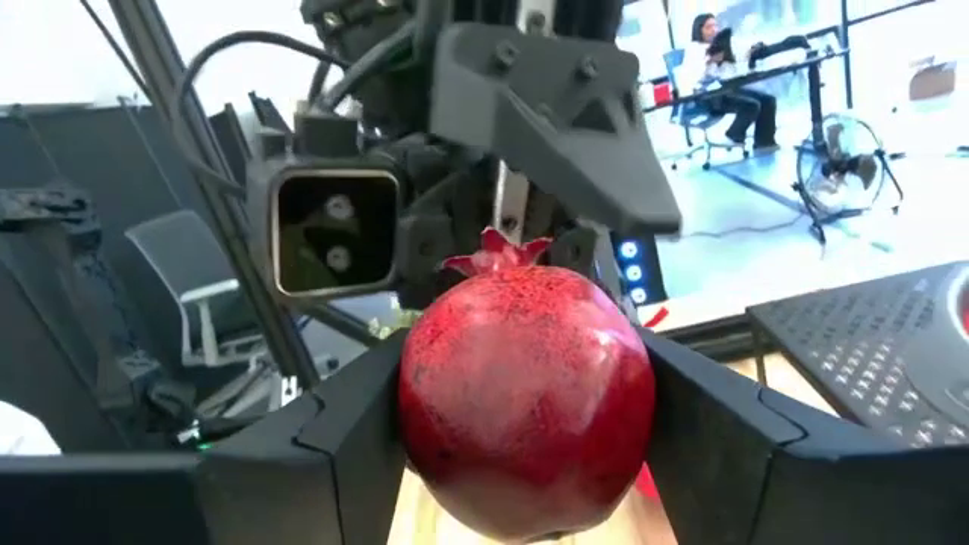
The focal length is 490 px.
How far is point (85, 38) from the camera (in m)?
2.766
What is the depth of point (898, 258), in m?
2.219
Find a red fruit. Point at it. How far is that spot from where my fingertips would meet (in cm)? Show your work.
Where the fingertips would meet: pixel (529, 353), depth ≈ 10.9 cm
Red fruit: pixel (530, 383), depth ≈ 7.2 cm
Ahead = object depth − fingertip depth = 7.2 − 10.9 = -3.7 cm
Right of the fingertips ≈ -0.3 cm
Down from the fingertips ≈ -0.2 cm
Straight-line distance = √(ahead² + right² + down²) = √((-3.7)² + (-0.3)² + (-0.2)²) = 3.7 cm
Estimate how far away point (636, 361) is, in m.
0.080
